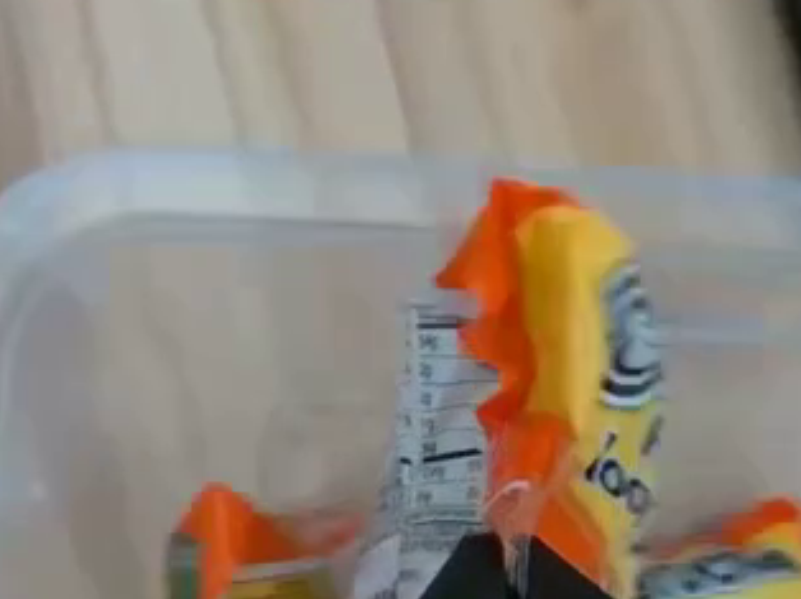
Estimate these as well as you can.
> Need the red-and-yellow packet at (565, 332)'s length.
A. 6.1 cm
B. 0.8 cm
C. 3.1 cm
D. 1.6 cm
A
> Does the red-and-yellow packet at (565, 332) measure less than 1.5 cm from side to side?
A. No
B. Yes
A
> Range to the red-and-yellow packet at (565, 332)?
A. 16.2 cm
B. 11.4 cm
B
